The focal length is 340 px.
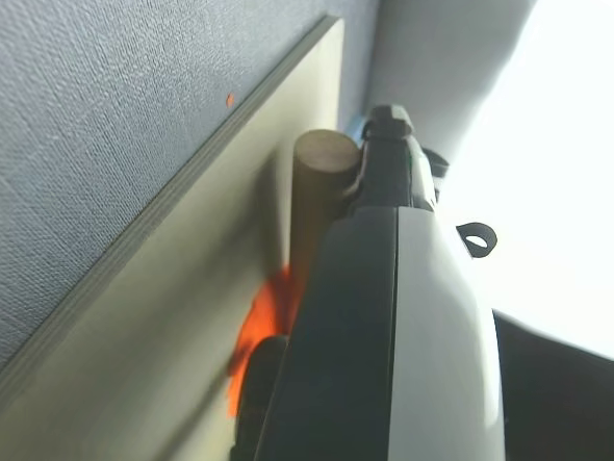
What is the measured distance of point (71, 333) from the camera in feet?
0.230

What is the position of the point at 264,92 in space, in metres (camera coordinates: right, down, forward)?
(-0.014, -0.045, 0.115)

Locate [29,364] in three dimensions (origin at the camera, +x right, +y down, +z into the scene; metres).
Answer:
(-0.051, 0.025, 0.065)

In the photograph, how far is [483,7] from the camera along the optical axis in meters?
0.200

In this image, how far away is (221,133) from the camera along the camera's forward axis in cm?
10.1

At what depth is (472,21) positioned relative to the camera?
0.206 m

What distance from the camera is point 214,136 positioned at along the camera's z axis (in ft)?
0.328

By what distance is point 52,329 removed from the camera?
69 mm

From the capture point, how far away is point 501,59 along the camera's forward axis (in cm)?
21.8

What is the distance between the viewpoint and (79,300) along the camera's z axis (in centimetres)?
7.2

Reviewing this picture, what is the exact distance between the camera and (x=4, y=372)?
6.3cm
